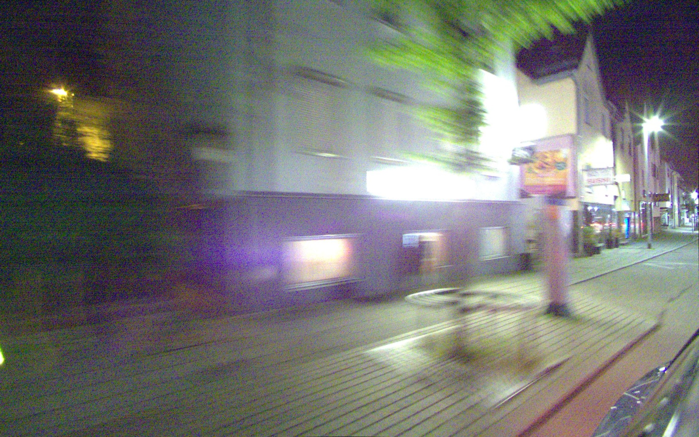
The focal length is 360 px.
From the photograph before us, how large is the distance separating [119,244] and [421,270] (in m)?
5.23

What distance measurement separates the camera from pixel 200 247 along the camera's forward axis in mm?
6491

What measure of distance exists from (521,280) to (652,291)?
96.0 inches

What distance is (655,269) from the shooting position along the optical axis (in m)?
10.8

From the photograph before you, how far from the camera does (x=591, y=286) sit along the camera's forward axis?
8.08m

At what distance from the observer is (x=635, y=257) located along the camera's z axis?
44.5 ft

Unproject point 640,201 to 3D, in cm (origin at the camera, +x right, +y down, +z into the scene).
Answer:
(2361, -98, 2882)

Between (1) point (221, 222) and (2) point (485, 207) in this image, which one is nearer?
(1) point (221, 222)

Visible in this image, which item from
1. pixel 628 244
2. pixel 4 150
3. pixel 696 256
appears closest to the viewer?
pixel 4 150

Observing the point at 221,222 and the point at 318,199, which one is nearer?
the point at 221,222

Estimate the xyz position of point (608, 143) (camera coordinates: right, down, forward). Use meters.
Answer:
(13.83, -3.58, 18.96)

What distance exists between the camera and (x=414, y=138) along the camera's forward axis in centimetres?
807

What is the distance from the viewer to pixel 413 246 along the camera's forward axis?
24.9 ft

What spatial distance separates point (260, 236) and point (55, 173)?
2.65 meters

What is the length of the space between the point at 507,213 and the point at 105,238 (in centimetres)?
961

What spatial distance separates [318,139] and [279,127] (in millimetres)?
755

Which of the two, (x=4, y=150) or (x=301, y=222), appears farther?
(x=301, y=222)

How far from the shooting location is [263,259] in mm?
5600

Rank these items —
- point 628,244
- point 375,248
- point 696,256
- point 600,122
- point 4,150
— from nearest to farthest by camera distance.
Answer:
1. point 4,150
2. point 375,248
3. point 696,256
4. point 600,122
5. point 628,244

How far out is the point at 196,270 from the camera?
667 centimetres

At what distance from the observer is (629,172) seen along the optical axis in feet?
69.1

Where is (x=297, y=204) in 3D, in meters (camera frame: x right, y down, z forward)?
(-0.79, -0.15, 5.98)

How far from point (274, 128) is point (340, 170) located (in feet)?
4.90
